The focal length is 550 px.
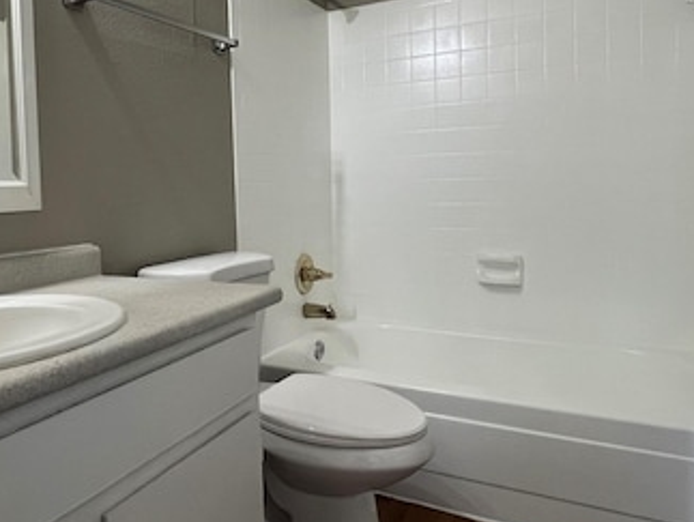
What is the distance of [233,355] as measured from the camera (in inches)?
40.8

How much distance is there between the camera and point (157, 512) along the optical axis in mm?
875

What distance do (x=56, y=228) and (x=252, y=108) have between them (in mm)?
946

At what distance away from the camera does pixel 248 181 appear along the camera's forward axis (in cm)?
198

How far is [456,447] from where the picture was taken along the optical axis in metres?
1.85

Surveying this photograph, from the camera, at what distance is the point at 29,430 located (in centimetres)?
65

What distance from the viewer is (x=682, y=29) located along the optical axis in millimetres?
2045

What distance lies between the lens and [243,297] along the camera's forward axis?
1.05 metres

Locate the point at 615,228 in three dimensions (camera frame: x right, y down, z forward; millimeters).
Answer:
(1013, -145, 2227)

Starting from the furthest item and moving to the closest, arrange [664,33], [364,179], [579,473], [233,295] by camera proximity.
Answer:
1. [364,179]
2. [664,33]
3. [579,473]
4. [233,295]

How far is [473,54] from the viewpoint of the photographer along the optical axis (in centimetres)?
230

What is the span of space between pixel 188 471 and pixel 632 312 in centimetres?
189

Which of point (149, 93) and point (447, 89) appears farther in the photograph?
point (447, 89)

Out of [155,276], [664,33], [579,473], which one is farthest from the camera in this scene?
[664,33]

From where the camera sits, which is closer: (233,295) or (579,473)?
(233,295)

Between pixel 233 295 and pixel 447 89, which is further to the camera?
pixel 447 89

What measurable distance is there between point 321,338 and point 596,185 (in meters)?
1.24

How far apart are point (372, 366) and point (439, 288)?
46 centimetres

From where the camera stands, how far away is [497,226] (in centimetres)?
238

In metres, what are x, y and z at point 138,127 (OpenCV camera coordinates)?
(-0.61, -0.39, 1.48)

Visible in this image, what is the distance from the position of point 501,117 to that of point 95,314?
1895mm

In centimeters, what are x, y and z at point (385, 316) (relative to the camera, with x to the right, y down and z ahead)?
(16, 24, 261)

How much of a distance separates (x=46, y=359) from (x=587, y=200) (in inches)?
82.2
